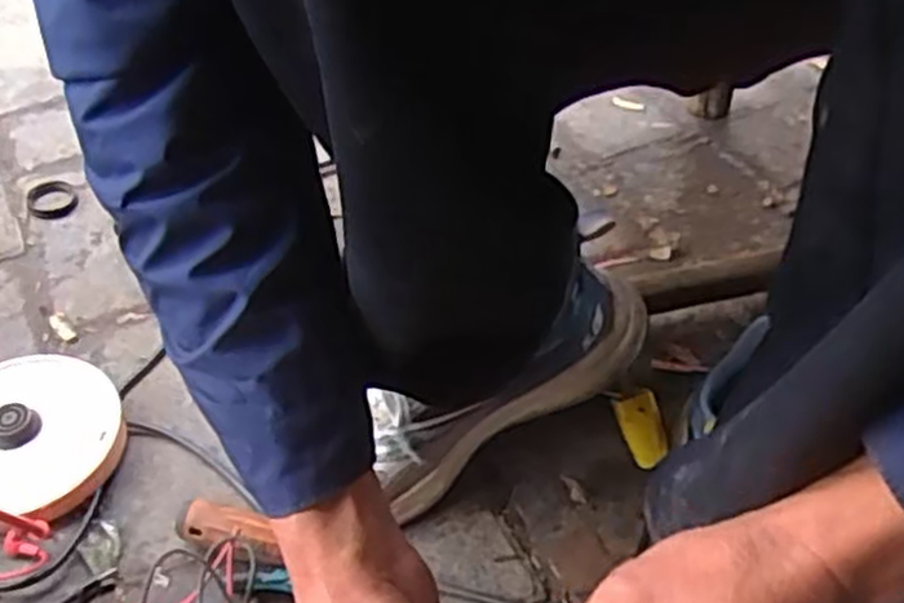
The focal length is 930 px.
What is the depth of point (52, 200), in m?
0.86
